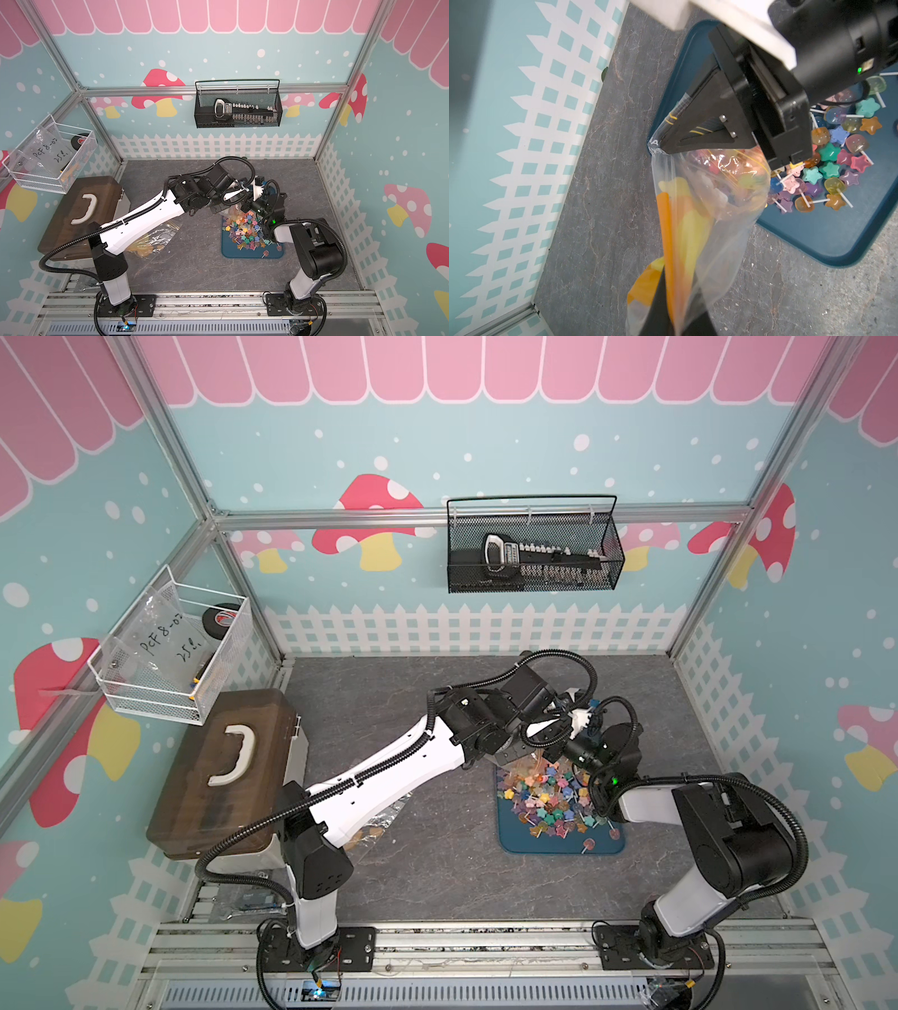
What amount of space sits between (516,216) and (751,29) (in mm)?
637

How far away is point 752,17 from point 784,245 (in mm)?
301

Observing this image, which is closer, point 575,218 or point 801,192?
point 801,192

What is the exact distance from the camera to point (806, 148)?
116mm

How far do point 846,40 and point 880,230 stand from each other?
252 millimetres

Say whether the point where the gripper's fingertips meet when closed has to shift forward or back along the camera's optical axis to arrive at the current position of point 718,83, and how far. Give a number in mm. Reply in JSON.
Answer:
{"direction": "forward", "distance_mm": 20}

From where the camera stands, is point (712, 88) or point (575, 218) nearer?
point (712, 88)

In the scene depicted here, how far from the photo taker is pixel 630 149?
17.50 inches

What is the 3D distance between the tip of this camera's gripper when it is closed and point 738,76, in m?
0.11

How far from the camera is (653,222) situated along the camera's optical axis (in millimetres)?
407

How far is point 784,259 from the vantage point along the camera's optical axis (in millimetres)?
289

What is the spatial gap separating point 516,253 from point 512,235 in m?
0.06

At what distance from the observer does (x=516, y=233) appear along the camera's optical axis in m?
0.52

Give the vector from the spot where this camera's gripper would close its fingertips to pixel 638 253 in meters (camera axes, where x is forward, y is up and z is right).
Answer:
(0.325, -0.129, -0.078)

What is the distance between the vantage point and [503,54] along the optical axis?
364 mm

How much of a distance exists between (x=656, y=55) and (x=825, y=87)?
1.272 feet

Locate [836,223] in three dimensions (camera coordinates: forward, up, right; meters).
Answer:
(0.257, -0.072, 0.225)

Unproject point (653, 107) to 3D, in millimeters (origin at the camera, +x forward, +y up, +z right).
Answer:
(417, 128, -45)

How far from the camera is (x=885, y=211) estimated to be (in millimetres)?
232

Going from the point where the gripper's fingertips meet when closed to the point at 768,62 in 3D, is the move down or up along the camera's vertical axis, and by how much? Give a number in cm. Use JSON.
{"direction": "up", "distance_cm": 10.3}

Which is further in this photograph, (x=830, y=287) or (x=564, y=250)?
(x=564, y=250)

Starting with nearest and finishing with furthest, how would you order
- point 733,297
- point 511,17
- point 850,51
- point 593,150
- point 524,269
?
1. point 850,51
2. point 733,297
3. point 511,17
4. point 593,150
5. point 524,269

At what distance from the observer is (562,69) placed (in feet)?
1.48

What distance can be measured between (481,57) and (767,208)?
558 mm

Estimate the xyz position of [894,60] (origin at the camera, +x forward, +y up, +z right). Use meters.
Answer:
(0.100, 0.056, 0.123)

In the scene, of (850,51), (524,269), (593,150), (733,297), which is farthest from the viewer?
(524,269)

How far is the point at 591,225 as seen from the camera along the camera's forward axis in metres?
0.50
